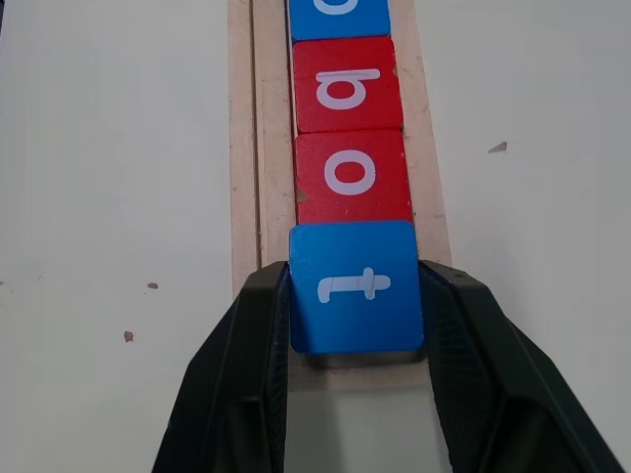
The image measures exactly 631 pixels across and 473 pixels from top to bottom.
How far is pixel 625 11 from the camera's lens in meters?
0.141

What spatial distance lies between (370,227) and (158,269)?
0.218 ft

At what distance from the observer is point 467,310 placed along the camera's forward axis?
0.071m

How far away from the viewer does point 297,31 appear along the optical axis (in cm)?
12.4

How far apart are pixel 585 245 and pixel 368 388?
81 millimetres

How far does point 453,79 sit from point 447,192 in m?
0.040

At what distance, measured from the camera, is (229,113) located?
0.127 metres

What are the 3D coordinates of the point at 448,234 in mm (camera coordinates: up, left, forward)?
(0, -39, 120)

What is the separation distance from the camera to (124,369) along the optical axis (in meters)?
0.116

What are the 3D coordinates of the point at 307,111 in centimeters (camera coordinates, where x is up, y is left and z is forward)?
(3.7, 0.2, 11.9)

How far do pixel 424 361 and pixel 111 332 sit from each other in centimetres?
9.0

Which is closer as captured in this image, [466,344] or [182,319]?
[466,344]

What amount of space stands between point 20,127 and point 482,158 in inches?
5.90

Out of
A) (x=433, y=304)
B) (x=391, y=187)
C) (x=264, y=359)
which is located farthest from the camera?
(x=391, y=187)

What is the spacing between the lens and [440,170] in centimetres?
12.7

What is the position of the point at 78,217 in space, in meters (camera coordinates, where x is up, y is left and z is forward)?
(0.006, 0.074, 0.124)

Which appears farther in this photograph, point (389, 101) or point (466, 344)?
point (389, 101)

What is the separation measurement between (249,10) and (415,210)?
0.085m

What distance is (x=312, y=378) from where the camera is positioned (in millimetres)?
110

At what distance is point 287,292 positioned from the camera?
0.090 m

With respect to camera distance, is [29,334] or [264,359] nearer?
[264,359]

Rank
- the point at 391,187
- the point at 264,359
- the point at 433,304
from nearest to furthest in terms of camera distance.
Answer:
the point at 264,359, the point at 433,304, the point at 391,187

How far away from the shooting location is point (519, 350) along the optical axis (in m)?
0.064
